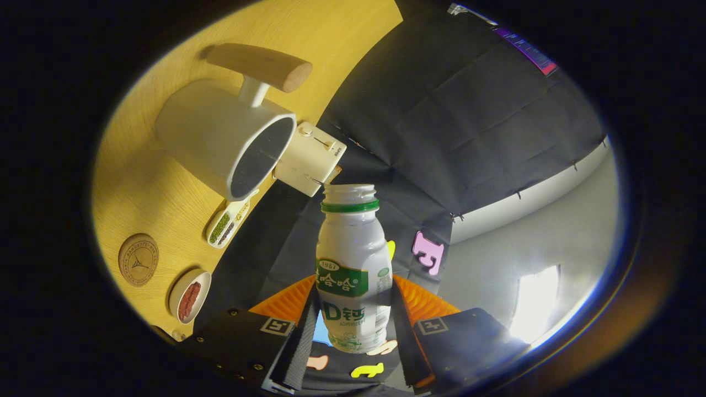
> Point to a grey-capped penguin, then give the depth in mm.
No grey-capped penguin visible.
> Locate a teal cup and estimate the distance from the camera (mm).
Not found.
